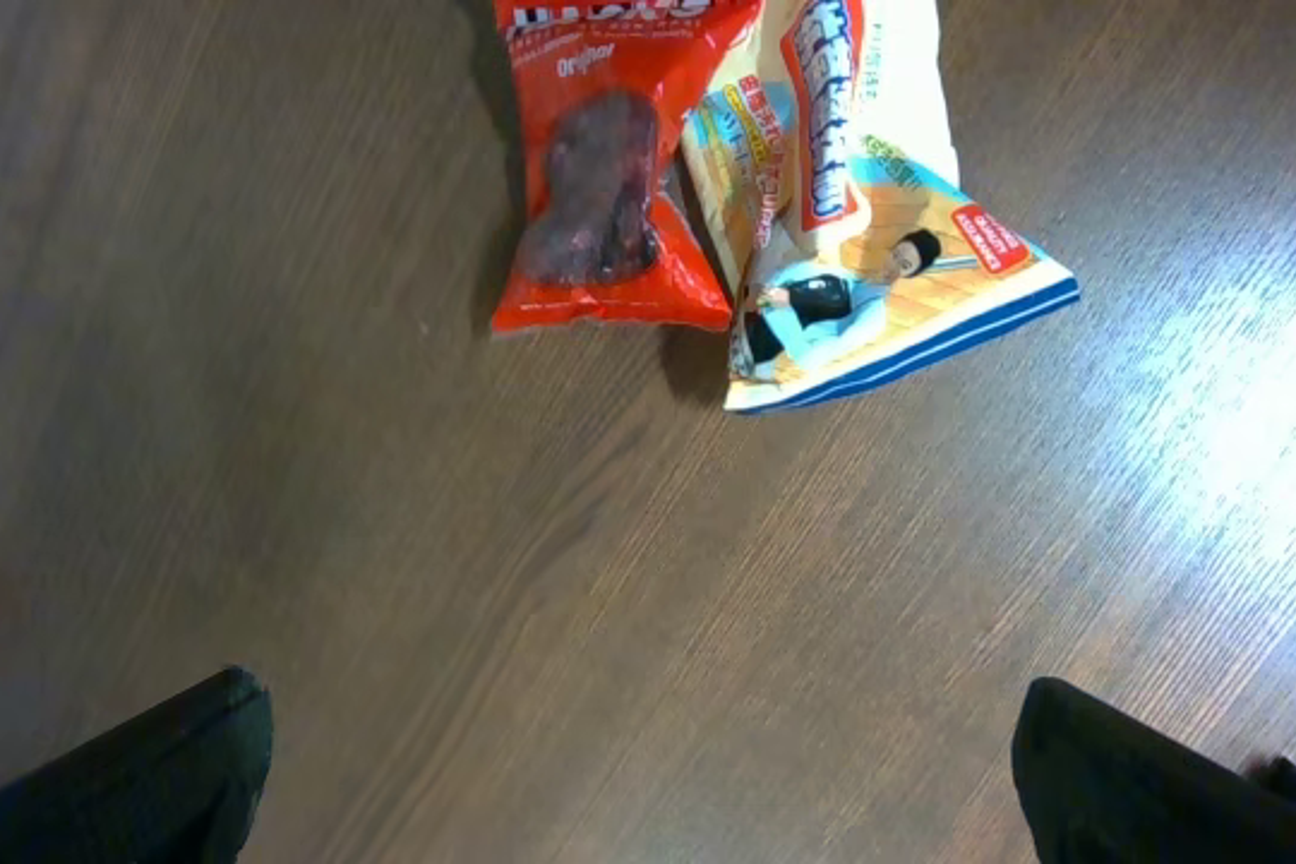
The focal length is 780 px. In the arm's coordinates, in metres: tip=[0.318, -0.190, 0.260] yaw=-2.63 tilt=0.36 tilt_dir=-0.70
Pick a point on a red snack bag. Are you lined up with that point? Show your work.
Red snack bag: pixel (615, 61)
Spot straight below the gripper: (719, 453)
Error right in the image ~ -0.039 m
Error up in the image ~ 0.154 m
Image right, in the arm's axes = (cos(yaw), sin(yaw)) = (cos(-2.63), sin(-2.63)) = (-0.872, -0.490)
Image up, in the arm's axes = (-sin(yaw), cos(yaw)) = (0.490, -0.872)
Move = error right * image right + error up * image up = -0.039 * (-0.872, -0.490) + 0.154 * (0.490, -0.872) = (0.109, -0.115) m
Goal = tip + move = (0.318, -0.190) + (0.109, -0.115) = (0.427, -0.305) m
Distance to move = sqrt(0.109**2 + (-0.115)**2) = 0.158 m
Lined up (within 0.02 m)? 0.158 >= 0.02, so no
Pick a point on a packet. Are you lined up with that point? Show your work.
Packet: pixel (882, 277)
Spot straight below the gripper: (719, 453)
Error right in the image ~ 0.061 m
Error up in the image ~ 0.075 m
Image right, in the arm's axes = (cos(yaw), sin(yaw)) = (cos(-2.63), sin(-2.63)) = (-0.872, -0.490)
Image up, in the arm's axes = (-sin(yaw), cos(yaw)) = (0.490, -0.872)
Move = error right * image right + error up * image up = 0.061 * (-0.872, -0.490) + 0.075 * (0.490, -0.872) = (-0.016, -0.095) m
Goal = tip + move = (0.318, -0.190) + (-0.016, -0.095) = (0.302, -0.285) m
Distance to move = sqrt((-0.016)**2 + (-0.095)**2) = 0.096 m
Lined up (within 0.02 m)? 0.096 >= 0.02, so no
